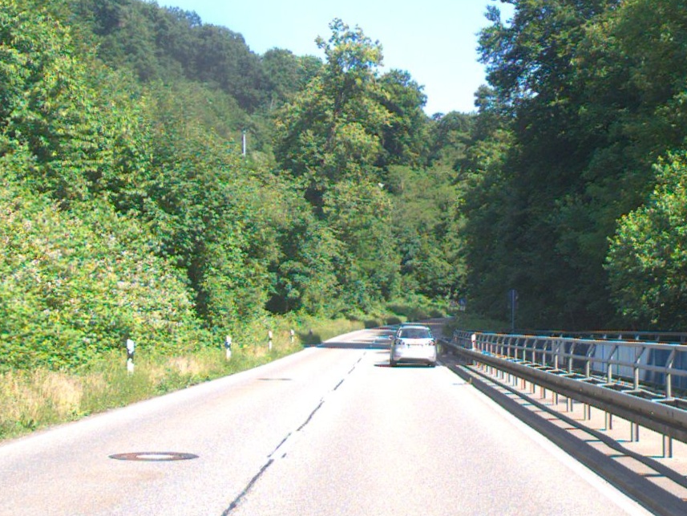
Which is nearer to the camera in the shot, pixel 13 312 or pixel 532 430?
pixel 532 430

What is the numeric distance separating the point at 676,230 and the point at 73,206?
1758cm

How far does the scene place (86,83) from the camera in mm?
44368

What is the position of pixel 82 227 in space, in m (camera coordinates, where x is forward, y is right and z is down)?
(37.78, -7.45, -0.81)

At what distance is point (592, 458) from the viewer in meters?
14.7

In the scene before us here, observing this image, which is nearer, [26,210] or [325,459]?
[325,459]

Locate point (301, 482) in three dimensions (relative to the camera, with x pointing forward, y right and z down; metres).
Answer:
(12.90, -0.43, 2.14)

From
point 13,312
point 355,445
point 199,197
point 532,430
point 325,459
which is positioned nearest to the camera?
point 325,459

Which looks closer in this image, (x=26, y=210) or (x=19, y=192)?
(x=26, y=210)

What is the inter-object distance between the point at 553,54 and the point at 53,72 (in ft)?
117

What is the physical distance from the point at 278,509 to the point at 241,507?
0.32 m

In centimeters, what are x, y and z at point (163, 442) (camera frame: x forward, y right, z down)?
(1721, -238, 233)

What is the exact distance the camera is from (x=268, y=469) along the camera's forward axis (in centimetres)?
1406

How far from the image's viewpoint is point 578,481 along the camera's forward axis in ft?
42.7

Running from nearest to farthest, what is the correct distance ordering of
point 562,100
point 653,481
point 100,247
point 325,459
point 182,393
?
1. point 653,481
2. point 325,459
3. point 182,393
4. point 100,247
5. point 562,100

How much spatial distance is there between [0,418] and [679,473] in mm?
9252

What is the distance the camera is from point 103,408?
23282 mm

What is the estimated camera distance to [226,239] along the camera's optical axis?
50.8m

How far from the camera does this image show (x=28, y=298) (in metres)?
27.2

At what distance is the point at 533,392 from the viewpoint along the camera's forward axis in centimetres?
2824

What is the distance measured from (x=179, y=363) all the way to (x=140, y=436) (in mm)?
16751

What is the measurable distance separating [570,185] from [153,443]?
5699 centimetres

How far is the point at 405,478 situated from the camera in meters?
13.2
